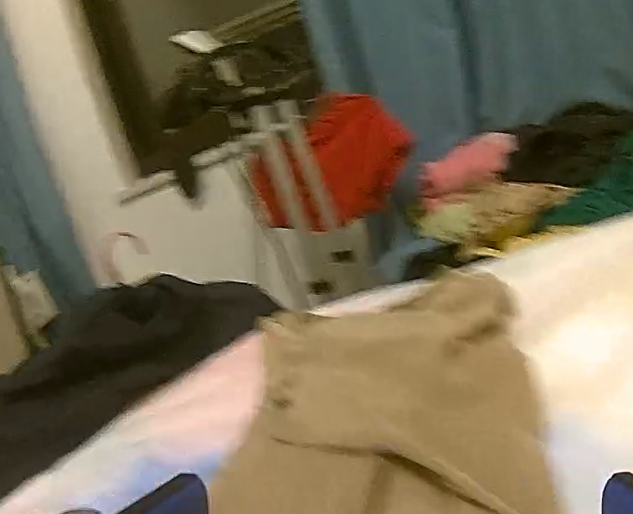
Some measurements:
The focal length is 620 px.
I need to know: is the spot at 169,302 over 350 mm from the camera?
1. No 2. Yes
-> 2.
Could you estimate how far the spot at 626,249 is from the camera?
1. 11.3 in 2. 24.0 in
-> 2.
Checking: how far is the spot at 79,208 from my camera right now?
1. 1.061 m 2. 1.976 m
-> 2.
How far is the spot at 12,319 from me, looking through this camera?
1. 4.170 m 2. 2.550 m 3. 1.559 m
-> 3.
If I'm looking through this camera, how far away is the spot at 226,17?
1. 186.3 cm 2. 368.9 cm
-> 1.
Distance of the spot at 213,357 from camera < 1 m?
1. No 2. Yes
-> 2.
